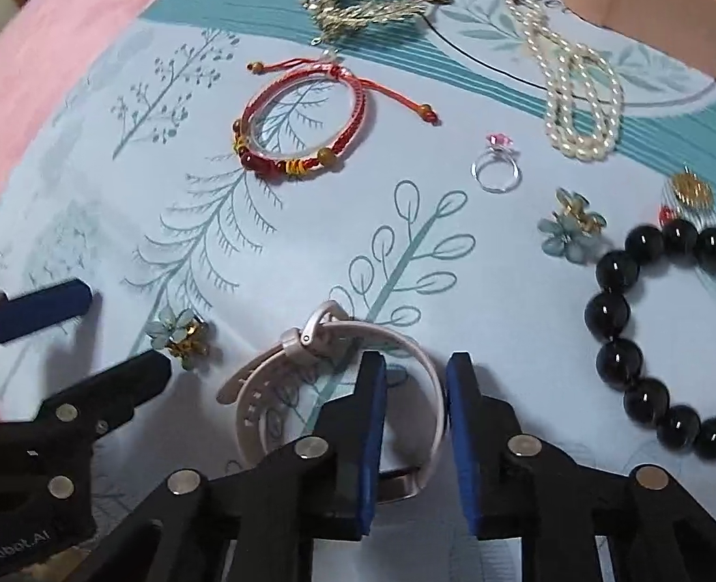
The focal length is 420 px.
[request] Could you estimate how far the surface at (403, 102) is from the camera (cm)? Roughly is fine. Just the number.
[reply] 17
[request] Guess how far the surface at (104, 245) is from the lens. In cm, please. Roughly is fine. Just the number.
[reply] 19
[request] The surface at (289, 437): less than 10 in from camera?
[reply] yes
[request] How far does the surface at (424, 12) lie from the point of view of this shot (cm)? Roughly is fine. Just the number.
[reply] 18
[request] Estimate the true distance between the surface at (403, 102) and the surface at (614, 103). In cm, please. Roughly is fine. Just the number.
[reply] 10
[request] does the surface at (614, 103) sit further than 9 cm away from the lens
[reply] yes
